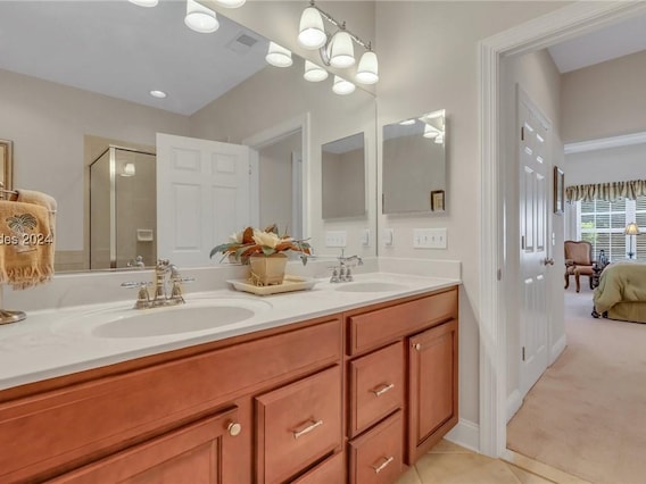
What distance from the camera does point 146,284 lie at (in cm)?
116

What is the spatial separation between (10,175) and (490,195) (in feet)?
6.03

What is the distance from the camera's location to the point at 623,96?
3054 mm

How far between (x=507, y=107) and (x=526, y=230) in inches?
32.0

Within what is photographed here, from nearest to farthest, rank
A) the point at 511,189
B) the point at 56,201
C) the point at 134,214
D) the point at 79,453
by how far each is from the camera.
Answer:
1. the point at 79,453
2. the point at 56,201
3. the point at 134,214
4. the point at 511,189

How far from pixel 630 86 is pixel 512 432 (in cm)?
319

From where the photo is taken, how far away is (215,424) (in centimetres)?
82

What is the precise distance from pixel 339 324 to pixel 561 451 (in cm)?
149

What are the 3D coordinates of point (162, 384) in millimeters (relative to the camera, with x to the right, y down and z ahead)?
(-341, 303, 734)

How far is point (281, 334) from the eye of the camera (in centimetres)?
96

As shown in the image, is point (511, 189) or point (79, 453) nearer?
point (79, 453)

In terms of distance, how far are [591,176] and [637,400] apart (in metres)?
6.17

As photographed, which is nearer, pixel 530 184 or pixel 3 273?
pixel 3 273

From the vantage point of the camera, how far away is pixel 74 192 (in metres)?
1.13

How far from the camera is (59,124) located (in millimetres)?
1116

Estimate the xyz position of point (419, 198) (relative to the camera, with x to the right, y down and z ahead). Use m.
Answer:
(0.55, -0.25, 1.94)

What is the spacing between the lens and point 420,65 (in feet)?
6.41

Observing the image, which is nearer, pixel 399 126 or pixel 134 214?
pixel 134 214

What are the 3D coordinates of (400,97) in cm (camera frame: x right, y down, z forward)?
(47, -87, 205)

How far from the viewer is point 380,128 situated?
7.12 feet

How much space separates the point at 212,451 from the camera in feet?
2.67

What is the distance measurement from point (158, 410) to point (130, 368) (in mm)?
113

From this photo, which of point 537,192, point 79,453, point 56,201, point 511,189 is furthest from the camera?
point 537,192
